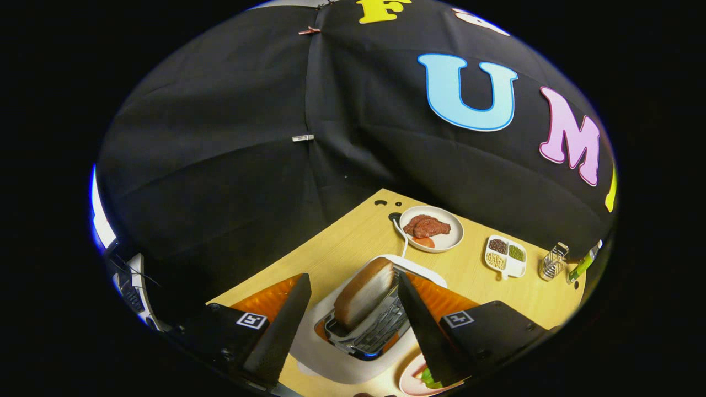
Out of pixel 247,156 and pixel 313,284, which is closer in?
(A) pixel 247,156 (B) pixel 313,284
B
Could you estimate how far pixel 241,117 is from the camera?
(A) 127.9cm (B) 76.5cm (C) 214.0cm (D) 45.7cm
D
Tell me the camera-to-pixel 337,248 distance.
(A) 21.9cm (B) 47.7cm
B
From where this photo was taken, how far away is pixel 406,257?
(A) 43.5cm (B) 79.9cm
A
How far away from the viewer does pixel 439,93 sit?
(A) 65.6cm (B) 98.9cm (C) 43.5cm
C
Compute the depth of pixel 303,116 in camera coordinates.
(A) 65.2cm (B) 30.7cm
A
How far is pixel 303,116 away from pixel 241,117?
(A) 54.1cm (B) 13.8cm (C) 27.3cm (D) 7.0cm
C
